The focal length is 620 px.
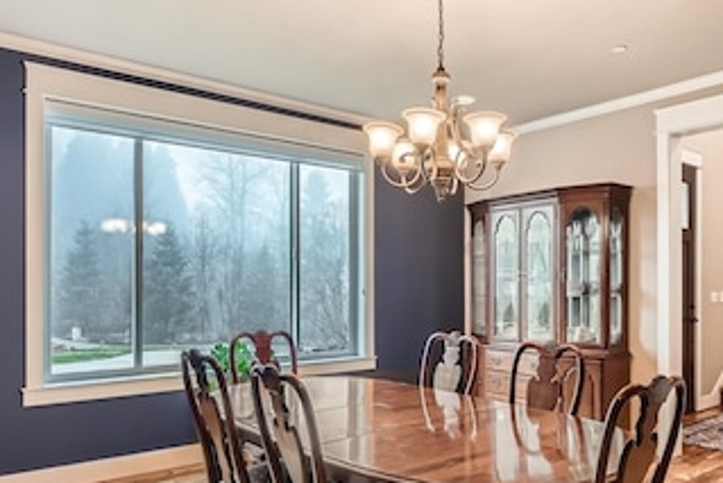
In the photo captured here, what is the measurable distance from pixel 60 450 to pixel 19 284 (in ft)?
3.43

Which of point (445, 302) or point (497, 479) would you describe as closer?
point (497, 479)

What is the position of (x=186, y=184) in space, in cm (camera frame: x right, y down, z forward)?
(-124, -39, 477)

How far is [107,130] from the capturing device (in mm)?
4398

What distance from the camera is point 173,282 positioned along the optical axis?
465cm

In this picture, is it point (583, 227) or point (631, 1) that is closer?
point (631, 1)

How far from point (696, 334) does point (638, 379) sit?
75.7 inches

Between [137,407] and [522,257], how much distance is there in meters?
3.16

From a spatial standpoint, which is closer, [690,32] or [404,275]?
[690,32]

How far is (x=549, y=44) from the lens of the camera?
146 inches

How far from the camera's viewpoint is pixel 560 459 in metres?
1.82

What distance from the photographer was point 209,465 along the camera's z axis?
2706mm

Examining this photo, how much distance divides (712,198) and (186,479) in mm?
5665

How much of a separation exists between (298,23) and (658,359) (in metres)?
3.34

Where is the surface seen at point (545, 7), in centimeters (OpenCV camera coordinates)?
(95, -118, 322)

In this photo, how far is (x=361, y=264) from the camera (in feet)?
17.9

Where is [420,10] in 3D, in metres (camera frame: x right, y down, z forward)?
(0.32, -1.17, 3.31)

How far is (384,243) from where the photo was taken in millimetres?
5549

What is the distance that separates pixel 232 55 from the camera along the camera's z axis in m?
4.10

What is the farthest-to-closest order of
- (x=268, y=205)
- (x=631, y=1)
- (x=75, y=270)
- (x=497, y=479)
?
(x=268, y=205)
(x=75, y=270)
(x=631, y=1)
(x=497, y=479)

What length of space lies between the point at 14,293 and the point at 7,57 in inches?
54.6

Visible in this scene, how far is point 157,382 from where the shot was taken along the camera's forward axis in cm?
439

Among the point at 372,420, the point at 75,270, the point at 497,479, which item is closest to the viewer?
the point at 497,479
